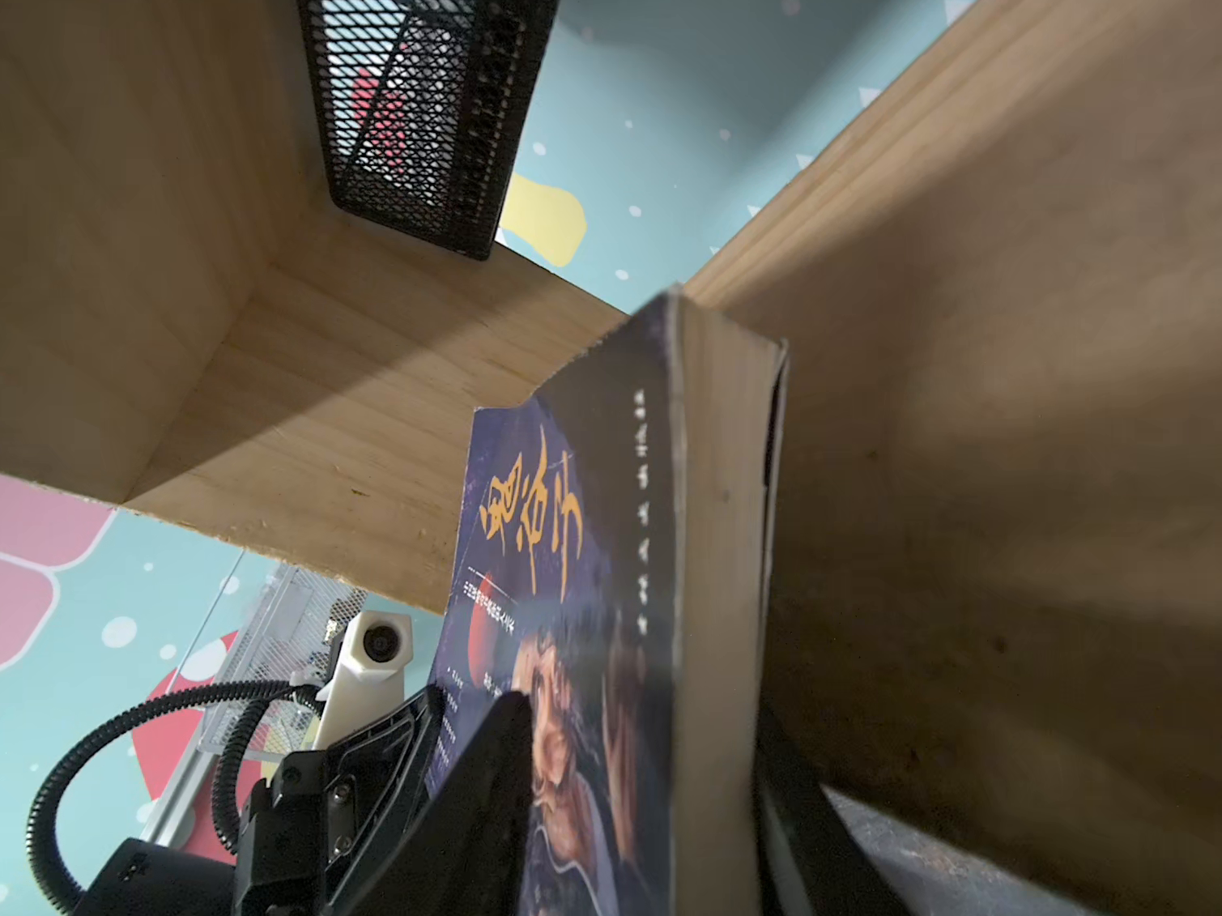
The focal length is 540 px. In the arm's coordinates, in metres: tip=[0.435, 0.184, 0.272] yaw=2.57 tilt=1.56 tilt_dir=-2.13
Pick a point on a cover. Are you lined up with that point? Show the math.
Cover: pixel (560, 614)
Going straight down, the gripper lands at: (624, 727)
Gap right in the picture ≈ -0.001 m
Gap up in the picture ≈ 0.017 m
Picture right, in the arm's axes = (cos(yaw), sin(yaw)) = (cos(2.57), sin(2.57)) = (-0.841, 0.541)
Picture up, in the arm's axes = (-sin(yaw), cos(yaw)) = (-0.541, -0.841)
Move = gap right × picture right + gap up × picture up = -0.001 × (-0.841, 0.541) + 0.017 × (-0.541, -0.841) = (-0.008, -0.015) m
Goal = tip + move = (0.435, 0.184) + (-0.008, -0.015) = (0.427, 0.169) m
Distance to move = √((-0.008)² + (-0.015)²) = 0.017 m
Lined up (within 0.02 m)? 0.017 < 0.02, so yes
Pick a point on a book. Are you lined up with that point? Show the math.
Book: pixel (609, 587)
Going straight down, the gripper lands at: (624, 727)
Gap right in the picture ≈ 0.021 m, ignoring height (the point only appears left of the landing spot because of the viewpoint)
Gap up in the picture ≈ 0.006 m
Picture right, in the arm's axes = (cos(yaw), sin(yaw)) = (cos(2.57), sin(2.57)) = (-0.841, 0.541)
Picture up, in the arm's axes = (-sin(yaw), cos(yaw)) = (-0.541, -0.841)
Move = gap right × picture right + gap up × picture up = 0.021 × (-0.841, 0.541) + 0.006 × (-0.541, -0.841) = (-0.021, 0.006) m
Goal = tip + move = (0.435, 0.184) + (-0.021, 0.006) = (0.414, 0.190) m
Distance to move = √((-0.021)² + 0.006²) = 0.022 m
Lined up (within 0.02 m)? 0.022 ≥ 0.02, so no
